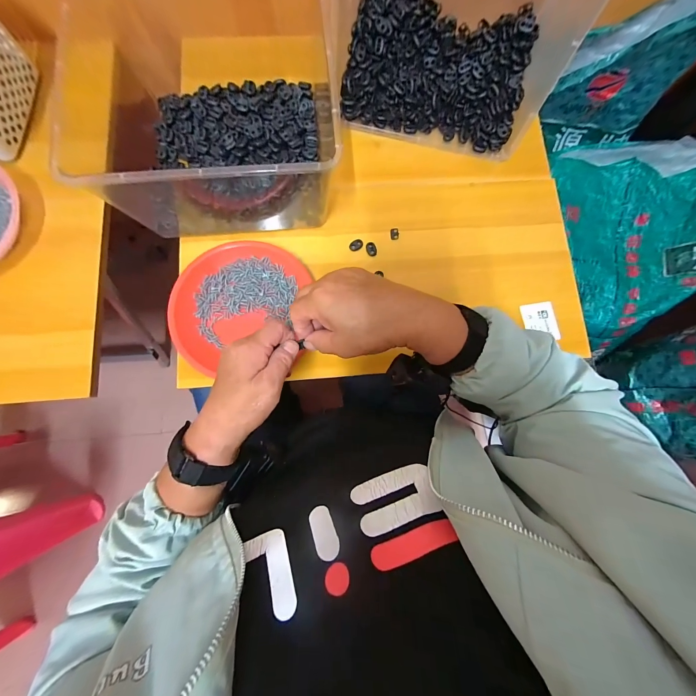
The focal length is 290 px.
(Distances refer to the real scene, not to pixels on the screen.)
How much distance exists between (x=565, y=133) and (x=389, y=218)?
58.4cm

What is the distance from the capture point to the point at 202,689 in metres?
0.13

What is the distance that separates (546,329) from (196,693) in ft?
1.67

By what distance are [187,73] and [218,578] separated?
26.89 inches

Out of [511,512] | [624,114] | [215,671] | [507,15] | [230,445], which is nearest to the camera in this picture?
[215,671]

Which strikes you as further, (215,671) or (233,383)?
(233,383)

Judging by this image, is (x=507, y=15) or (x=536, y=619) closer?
(x=536, y=619)

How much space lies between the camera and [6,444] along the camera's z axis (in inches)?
34.61

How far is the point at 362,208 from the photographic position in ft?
1.51

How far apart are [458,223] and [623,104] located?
522 mm

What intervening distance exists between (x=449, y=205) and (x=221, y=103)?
392 millimetres

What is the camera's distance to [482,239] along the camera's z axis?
1.465ft

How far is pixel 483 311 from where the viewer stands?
0.28m

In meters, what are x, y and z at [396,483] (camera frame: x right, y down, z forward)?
(0.036, 0.100, 0.217)

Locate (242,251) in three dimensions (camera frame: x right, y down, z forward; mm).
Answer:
(-153, -140, 424)

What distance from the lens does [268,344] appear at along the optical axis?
274 mm

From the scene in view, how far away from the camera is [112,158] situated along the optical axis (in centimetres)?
46.5

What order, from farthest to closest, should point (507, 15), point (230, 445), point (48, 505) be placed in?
point (48, 505) > point (507, 15) > point (230, 445)

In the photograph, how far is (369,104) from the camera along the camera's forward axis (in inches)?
17.89

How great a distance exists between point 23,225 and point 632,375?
1.25 m

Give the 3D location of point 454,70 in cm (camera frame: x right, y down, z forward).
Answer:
(16.5, -43.2, 45.7)

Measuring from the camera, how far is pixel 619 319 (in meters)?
0.72

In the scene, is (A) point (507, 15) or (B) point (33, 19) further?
(B) point (33, 19)
